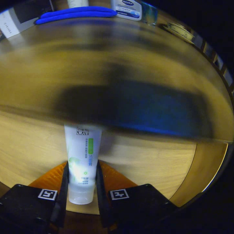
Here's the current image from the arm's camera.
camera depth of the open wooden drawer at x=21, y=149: 4.7 in
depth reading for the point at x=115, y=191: 2.7 in
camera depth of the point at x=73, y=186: 3.9 in
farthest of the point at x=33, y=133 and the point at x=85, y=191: the point at x=33, y=133
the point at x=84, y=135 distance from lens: 4.3 in
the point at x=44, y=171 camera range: 4.7 in
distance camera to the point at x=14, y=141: 4.7 in
